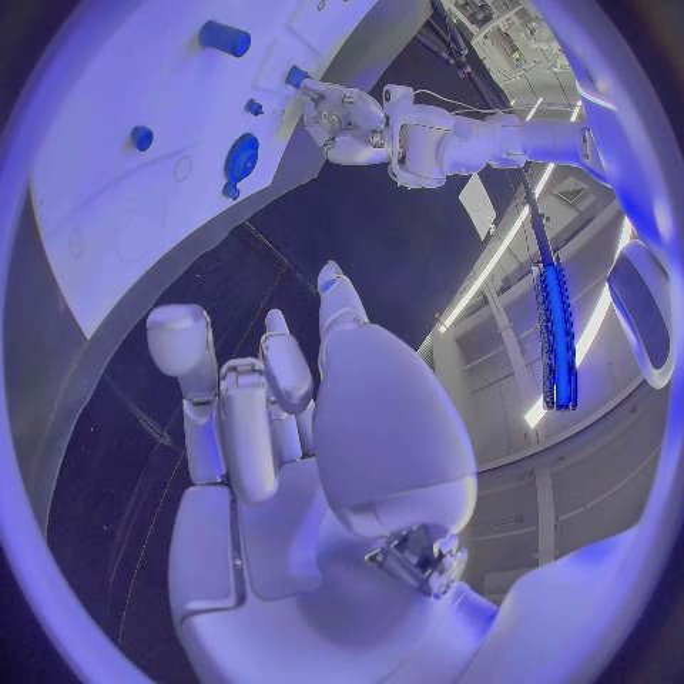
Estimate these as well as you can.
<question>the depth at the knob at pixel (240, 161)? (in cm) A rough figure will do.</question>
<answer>19 centimetres</answer>
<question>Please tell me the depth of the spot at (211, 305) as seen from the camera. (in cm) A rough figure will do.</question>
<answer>68 centimetres</answer>
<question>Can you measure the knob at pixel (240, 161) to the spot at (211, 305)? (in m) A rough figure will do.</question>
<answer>0.62 metres</answer>
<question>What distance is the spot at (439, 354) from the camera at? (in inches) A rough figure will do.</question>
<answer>92 inches</answer>
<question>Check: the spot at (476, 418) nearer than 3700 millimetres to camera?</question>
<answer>yes</answer>
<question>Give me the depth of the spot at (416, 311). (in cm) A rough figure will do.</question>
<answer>112 centimetres</answer>
